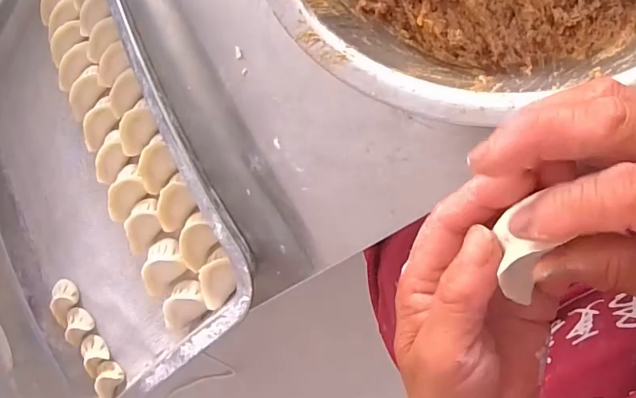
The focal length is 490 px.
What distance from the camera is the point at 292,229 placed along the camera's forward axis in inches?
13.91

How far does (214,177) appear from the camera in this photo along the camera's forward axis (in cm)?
38.0

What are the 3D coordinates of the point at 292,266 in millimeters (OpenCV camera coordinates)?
(-19, 48, 356)

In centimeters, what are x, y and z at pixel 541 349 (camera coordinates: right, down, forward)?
(9.6, 6.9, 19.6)

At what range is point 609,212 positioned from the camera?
12.3cm

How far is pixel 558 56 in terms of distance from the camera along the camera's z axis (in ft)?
0.775

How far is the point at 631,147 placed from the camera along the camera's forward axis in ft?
0.409

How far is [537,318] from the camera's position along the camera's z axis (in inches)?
7.73

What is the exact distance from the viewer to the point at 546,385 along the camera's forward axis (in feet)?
0.807

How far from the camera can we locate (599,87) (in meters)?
0.140

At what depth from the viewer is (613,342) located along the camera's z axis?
22.7 centimetres
